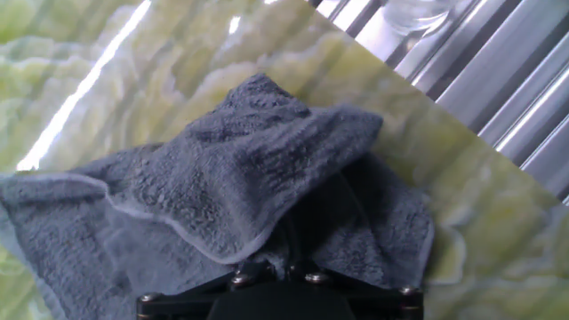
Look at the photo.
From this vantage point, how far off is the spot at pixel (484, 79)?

Roughly 31 centimetres

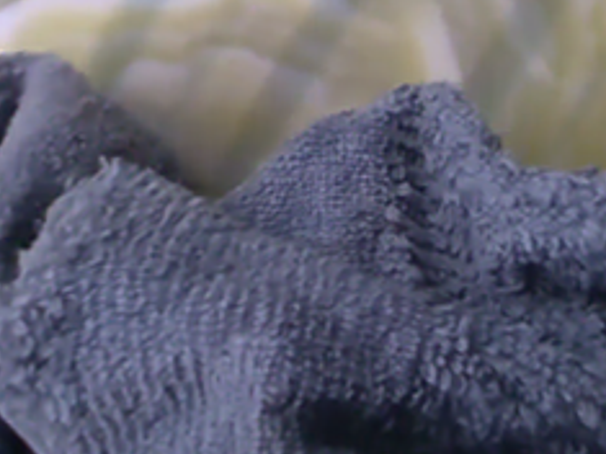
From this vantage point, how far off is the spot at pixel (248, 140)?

Roughly 27 centimetres

